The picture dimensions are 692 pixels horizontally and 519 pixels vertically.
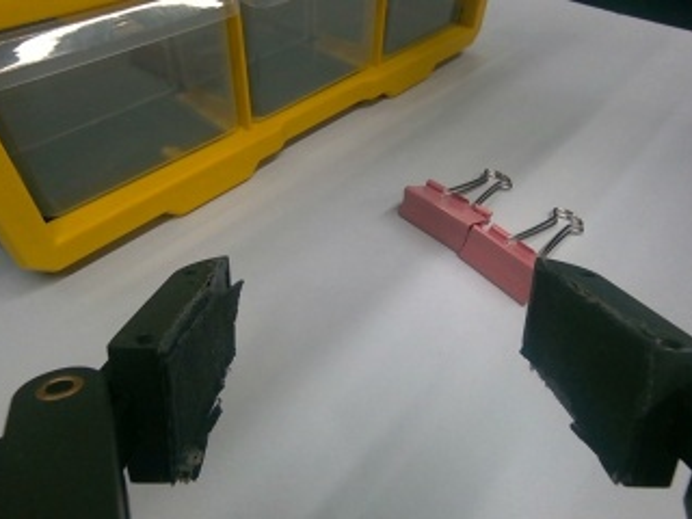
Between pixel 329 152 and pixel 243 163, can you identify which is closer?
pixel 243 163

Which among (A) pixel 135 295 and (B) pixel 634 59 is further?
(B) pixel 634 59

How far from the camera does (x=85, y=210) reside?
0.731 feet

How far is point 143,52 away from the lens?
0.678 feet

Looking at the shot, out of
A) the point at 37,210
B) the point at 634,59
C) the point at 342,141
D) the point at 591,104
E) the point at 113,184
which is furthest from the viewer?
the point at 634,59

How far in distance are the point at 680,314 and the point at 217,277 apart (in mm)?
232

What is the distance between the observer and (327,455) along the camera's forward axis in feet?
0.575

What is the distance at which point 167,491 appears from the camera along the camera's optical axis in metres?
0.163

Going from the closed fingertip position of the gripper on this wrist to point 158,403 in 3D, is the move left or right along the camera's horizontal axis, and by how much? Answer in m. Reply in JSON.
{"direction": "left", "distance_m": 0.036}

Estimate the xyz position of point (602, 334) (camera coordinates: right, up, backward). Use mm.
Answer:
(42, -12, -78)

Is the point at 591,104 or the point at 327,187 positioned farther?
the point at 591,104

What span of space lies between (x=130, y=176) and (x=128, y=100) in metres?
0.039

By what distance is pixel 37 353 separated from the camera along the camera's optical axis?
198 millimetres

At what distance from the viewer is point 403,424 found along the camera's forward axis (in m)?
0.184

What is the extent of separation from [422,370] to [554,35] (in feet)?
1.330

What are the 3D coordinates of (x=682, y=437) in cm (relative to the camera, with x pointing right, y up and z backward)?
(5.0, -2.6, -7.0)

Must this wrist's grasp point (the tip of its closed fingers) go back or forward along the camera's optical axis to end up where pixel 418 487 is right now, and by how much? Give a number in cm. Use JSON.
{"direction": "forward", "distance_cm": 5.5}

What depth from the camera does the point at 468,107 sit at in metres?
0.356

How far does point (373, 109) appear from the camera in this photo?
0.347 metres

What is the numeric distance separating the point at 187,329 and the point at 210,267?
22 millimetres

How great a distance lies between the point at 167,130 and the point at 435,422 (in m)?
0.190

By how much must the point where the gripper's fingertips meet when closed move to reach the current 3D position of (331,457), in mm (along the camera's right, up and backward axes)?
(-13, -66, -61)

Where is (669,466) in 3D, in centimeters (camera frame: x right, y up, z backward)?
(5.0, -3.2, -7.2)

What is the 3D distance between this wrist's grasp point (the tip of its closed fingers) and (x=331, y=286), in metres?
0.118

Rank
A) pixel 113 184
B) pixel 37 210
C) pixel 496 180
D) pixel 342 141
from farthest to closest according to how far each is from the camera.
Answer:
pixel 342 141, pixel 496 180, pixel 113 184, pixel 37 210

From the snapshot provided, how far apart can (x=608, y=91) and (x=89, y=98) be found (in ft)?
1.238

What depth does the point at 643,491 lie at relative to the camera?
0.560 ft
